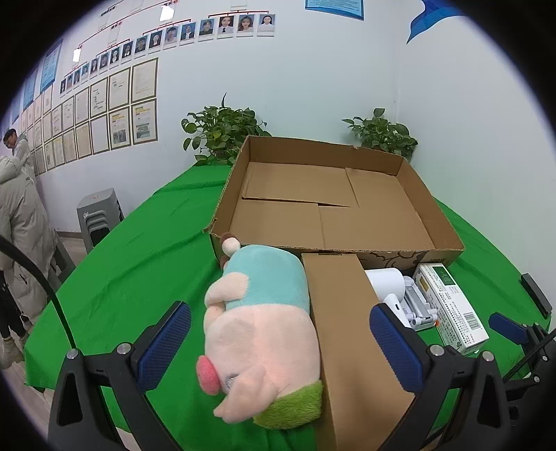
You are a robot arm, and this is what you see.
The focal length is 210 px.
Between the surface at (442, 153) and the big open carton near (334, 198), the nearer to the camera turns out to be the big open carton near (334, 198).
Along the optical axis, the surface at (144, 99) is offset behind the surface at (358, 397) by 1.033 meters.
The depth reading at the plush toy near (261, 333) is 0.138 meters.
